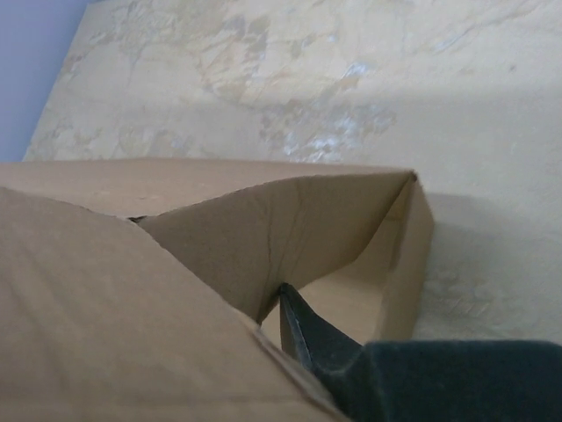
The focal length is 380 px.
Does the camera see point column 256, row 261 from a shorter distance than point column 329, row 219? Yep
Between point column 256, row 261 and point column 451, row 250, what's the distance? 17.0 centimeters
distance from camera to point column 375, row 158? 29.2 centimeters
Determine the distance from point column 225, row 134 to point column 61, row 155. 31.6 centimeters
